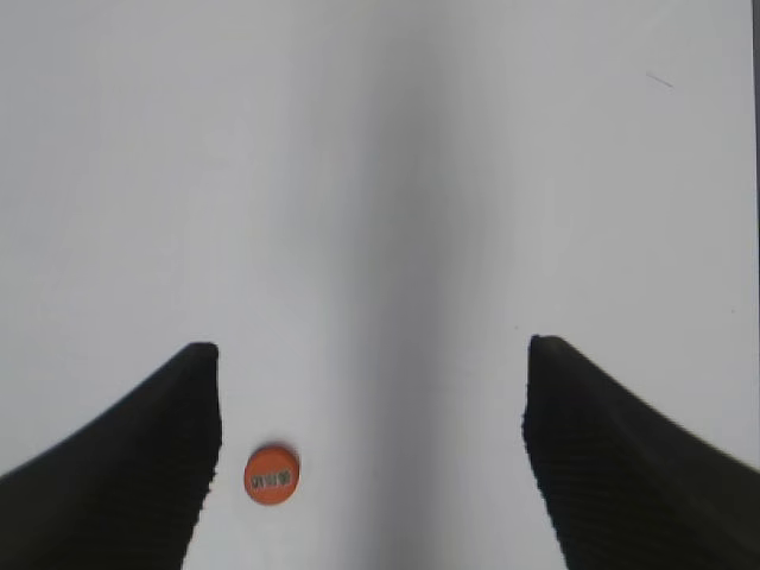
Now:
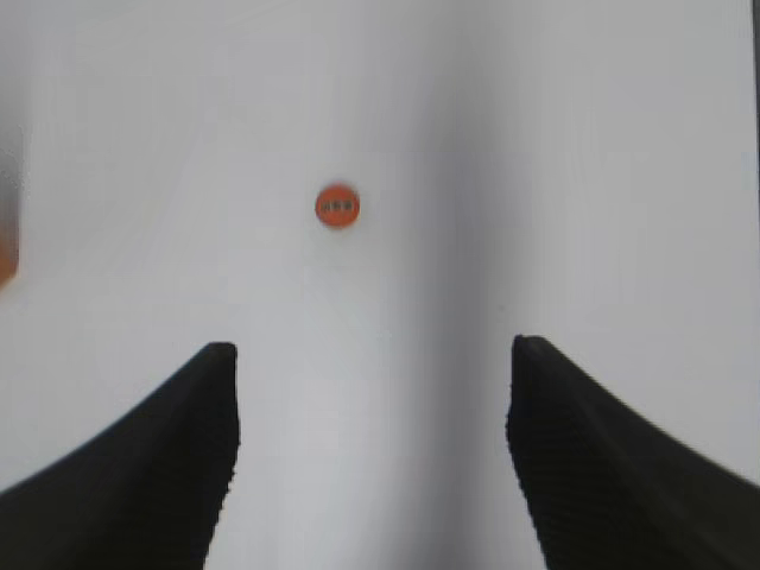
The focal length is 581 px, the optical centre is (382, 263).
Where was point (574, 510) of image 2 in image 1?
on the gripper
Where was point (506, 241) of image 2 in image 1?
[477, 495]
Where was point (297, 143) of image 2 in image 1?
hidden
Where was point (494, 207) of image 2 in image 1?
[462, 451]
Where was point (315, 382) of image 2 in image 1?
out of view
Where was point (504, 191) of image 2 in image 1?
[474, 431]
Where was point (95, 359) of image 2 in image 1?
out of view
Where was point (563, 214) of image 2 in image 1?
hidden
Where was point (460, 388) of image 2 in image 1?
out of view
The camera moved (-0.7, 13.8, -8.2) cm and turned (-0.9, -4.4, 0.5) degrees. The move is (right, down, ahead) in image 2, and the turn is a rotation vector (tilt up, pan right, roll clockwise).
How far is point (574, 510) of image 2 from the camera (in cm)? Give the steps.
Same point in image 1: it moves with the camera, so can't triangulate
Depth ≈ 8.8 cm
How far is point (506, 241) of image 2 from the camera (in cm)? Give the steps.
Same point in image 1: (477, 495)
Lens distortion: small
Without the rotation = (477, 495) rotated by (0.9, 4.4, -0.5) degrees = (525, 487)
Parallax in y = 487 - 241 = 246 px
Pixels from centre = 487 - 263 = 224 px
Depth = (focal length · move down - pixels from centre · move ahead) / parallax = (581 · 13.8 - 224 · (-8.2)) / 246 = (8017.8 - (-1836.8)) / 246 = 9854.6 / 246 = 40.1 cm
